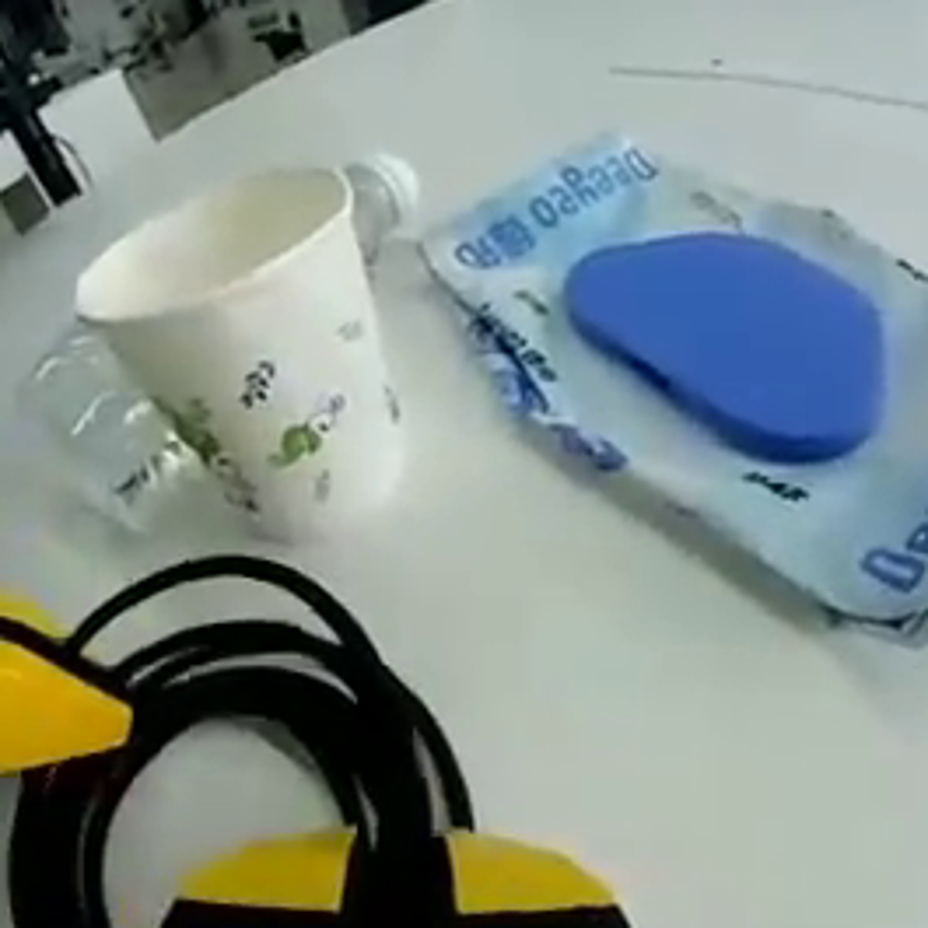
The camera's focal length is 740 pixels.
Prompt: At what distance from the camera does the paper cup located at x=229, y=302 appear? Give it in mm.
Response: That's 138 millimeters.

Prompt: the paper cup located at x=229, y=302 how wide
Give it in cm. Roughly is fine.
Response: Probably around 6 centimeters.

